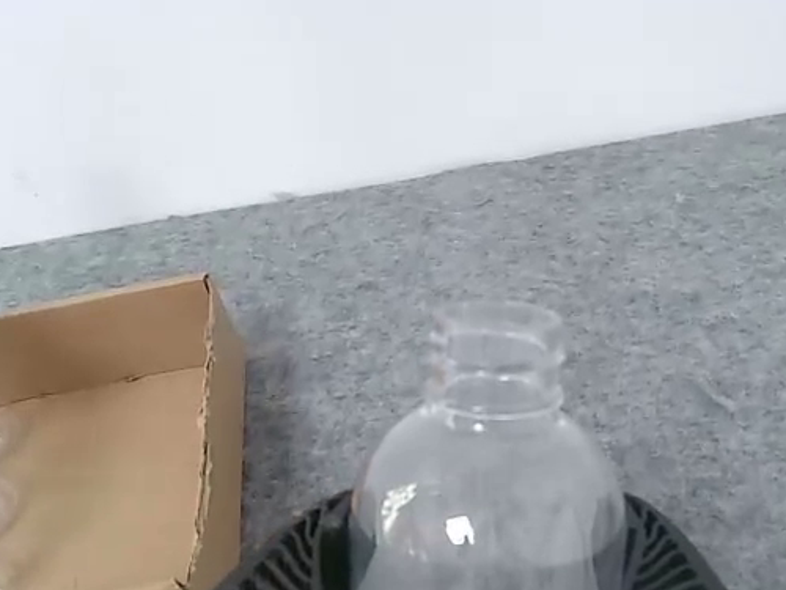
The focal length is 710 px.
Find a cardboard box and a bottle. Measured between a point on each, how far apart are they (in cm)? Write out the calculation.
Cardboard box: pixel (123, 379), depth: about 35.1 cm
Bottle: pixel (489, 532), depth: about 10.8 cm
Difference in the image plane: about 17.9 cm
Depth difference = 35.1 - 10.8 = 24.3 cm
Total distance = sqrt(difference in the image plane^2 + depth difference^2) = sqrt(17.9^2 + 24.3^2) = 30.2 cm
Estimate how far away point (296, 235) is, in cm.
42.8
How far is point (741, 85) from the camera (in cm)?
46.0
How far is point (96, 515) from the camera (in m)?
0.301
